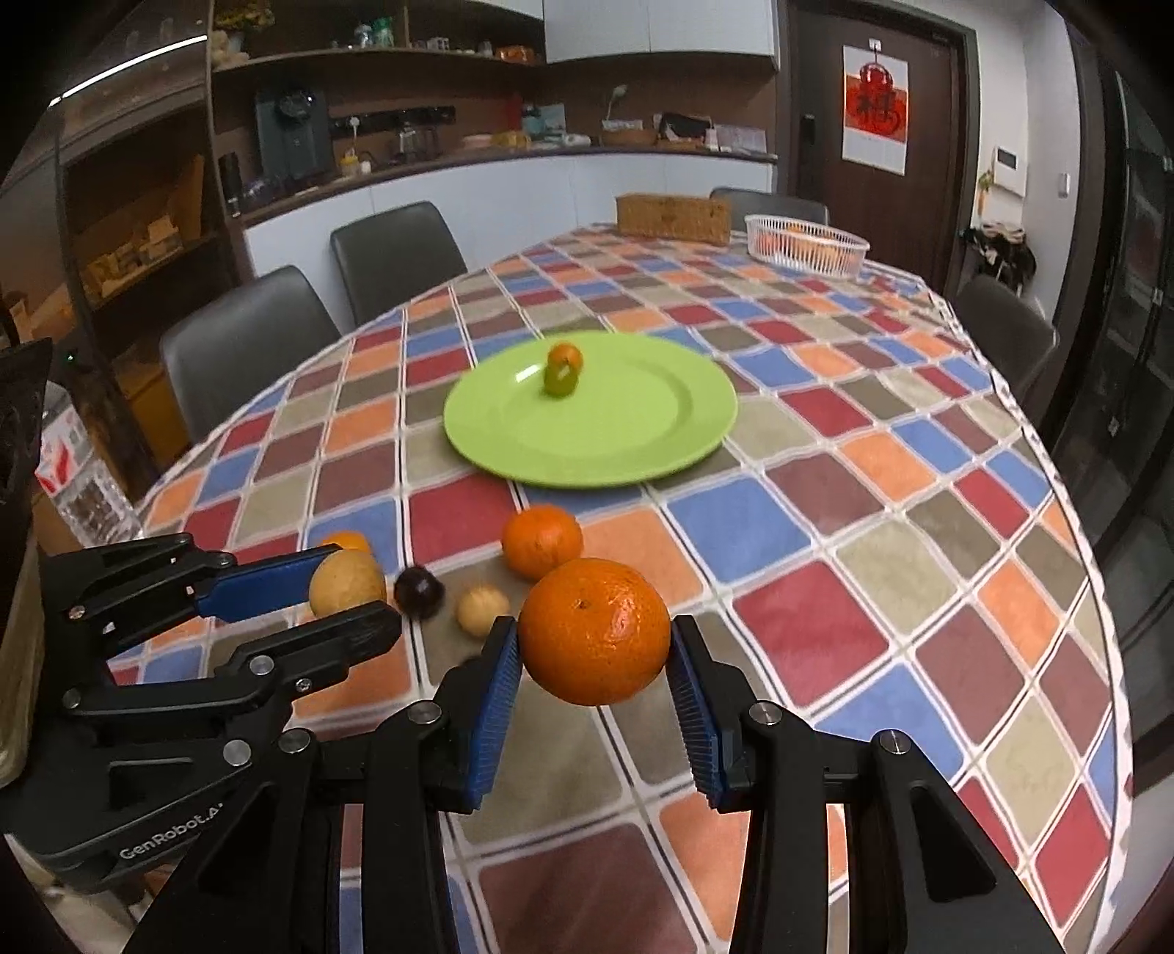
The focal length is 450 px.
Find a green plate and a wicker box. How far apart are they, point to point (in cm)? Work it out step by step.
Green plate: at (650, 405), depth ≈ 33.8 cm
Wicker box: at (650, 216), depth ≈ 83.9 cm
Gap across the image ≈ 56.1 cm
Depth gap = 83.9 - 33.8 = 50.1 cm
Distance = sqrt(gap across the image^2 + depth gap^2) = sqrt(56.1^2 + 50.1^2) = 75.2 cm
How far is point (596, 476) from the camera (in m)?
0.260
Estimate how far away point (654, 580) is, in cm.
22.8
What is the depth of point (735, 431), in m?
0.320
